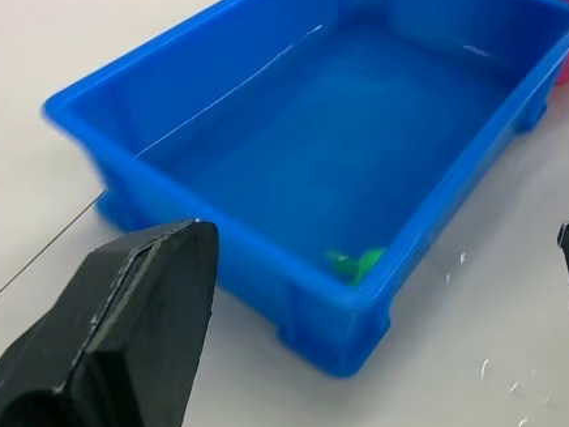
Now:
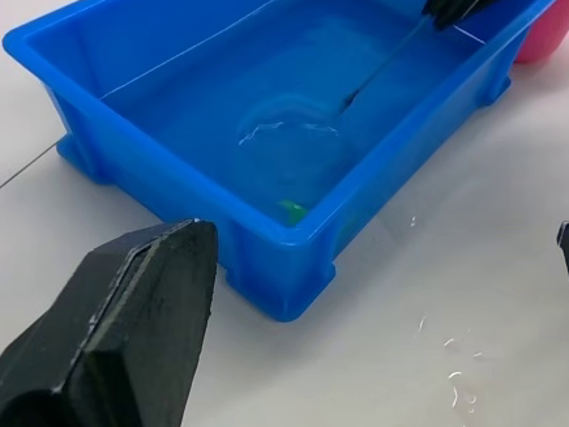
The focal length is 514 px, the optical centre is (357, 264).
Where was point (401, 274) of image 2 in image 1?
[456, 317]
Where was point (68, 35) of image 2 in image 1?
[105, 97]
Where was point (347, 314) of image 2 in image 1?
[405, 364]
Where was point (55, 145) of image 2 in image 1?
[93, 204]
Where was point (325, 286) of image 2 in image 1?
[381, 337]
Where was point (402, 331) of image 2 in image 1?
[464, 379]
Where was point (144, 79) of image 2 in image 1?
[178, 132]
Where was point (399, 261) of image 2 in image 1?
[453, 303]
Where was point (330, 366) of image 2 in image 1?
[393, 423]
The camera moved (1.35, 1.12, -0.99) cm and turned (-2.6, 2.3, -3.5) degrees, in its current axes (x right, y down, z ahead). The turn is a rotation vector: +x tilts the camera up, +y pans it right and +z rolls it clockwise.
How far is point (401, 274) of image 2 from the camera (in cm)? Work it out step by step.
In image 1: (456, 317)
Lens distortion: small
Without the rotation = (456, 317) rotated by (2.6, -2.3, 3.5) degrees = (432, 299)
Shift in x = 432 - 401 = 31 px
Pixels from centre = 432 - 357 = 75 px
Depth = (focal length × move right - pixels from centre × move ahead) / shift = (514 × 1.35 - 75 × (-0.99)) / 31 = (693.9 - (-74.25)) / 31 = 768.15 / 31 = 24.8 cm
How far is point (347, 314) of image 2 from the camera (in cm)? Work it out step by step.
In image 1: (405, 364)
Lens distortion: small
Without the rotation = (405, 364) rotated by (2.6, -2.3, 3.5) degrees = (379, 342)
Shift in x = 379 - 347 = 32 px
Pixels from centre = 379 - 357 = 22 px
Depth = (focal length × move right - pixels from centre × move ahead) / shift = (514 × 1.35 - 22 × (-0.99)) / 32 = (693.9 - (-21.78)) / 32 = 715.68 / 32 = 22.4 cm
